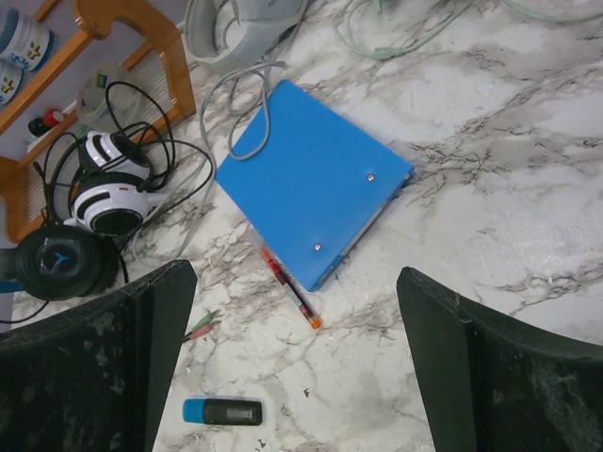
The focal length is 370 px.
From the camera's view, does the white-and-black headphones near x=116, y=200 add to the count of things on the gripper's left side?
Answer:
Yes
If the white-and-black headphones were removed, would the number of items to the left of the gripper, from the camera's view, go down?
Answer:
Yes
